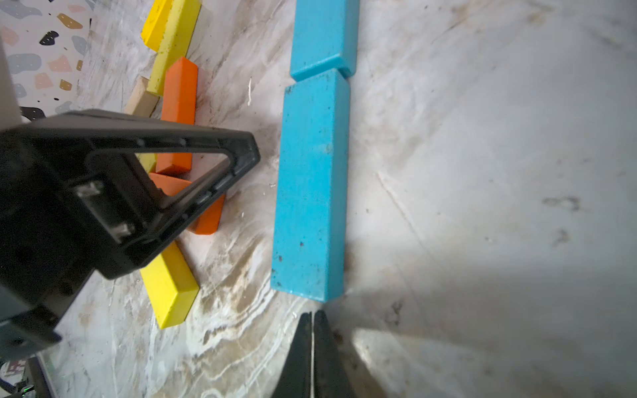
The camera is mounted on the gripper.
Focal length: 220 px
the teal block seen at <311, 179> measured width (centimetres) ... 3.1
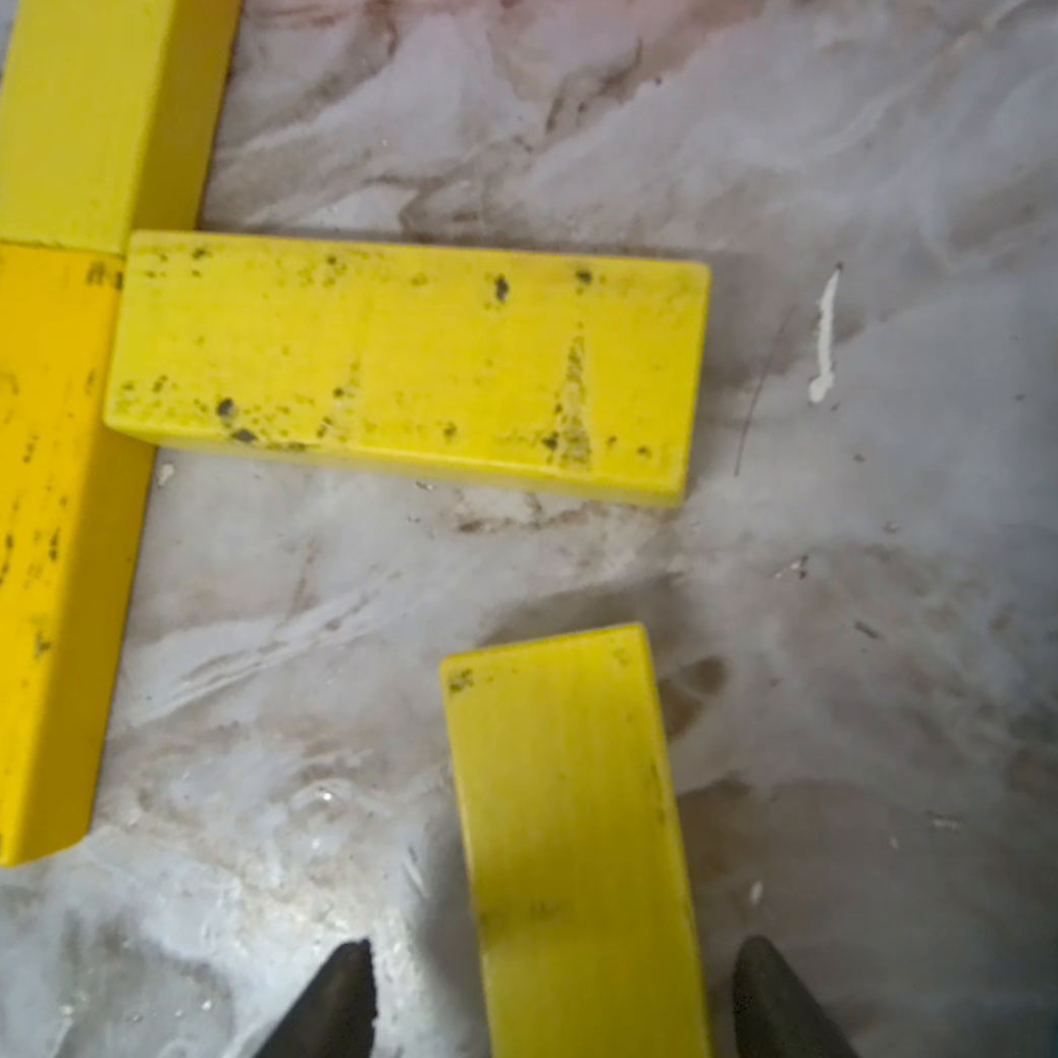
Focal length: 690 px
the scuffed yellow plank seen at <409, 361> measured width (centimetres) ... 3.1
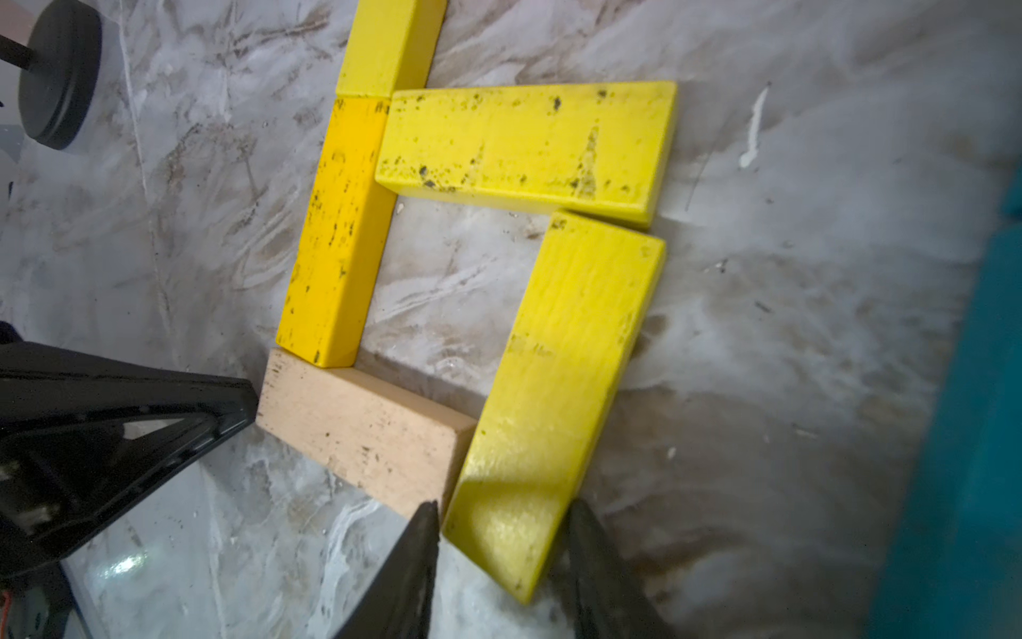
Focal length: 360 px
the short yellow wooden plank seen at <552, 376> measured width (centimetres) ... 3.0
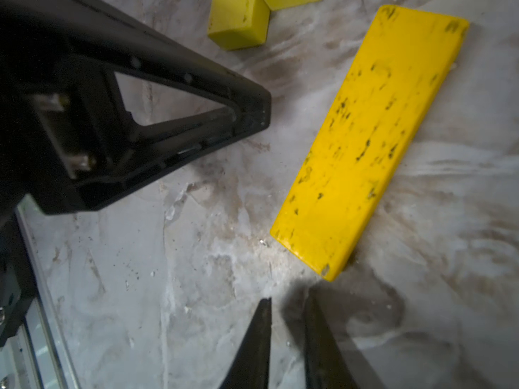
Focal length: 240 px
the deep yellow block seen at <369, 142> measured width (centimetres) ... 3.0
